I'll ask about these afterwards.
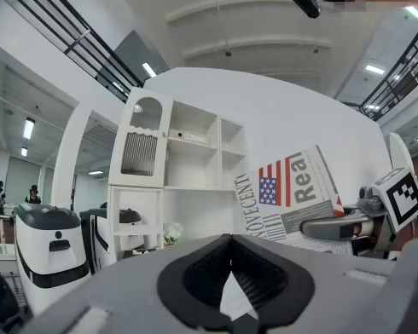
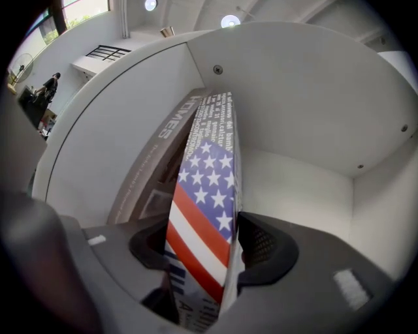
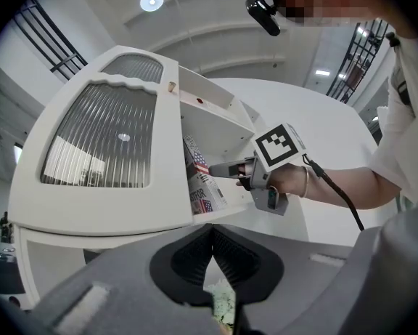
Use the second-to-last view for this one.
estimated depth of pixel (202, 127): 0.076 meters
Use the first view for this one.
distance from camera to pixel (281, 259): 0.057 meters
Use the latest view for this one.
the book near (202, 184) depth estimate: 0.320 meters
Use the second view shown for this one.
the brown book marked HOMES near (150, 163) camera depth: 0.085 meters
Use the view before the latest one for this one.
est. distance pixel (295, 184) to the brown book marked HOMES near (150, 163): 0.263 meters
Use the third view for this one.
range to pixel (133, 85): 0.199 meters
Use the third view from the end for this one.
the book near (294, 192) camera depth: 0.183 meters
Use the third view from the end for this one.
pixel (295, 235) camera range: 0.170 meters
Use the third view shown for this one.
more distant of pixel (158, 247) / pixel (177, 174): pixel (177, 174)
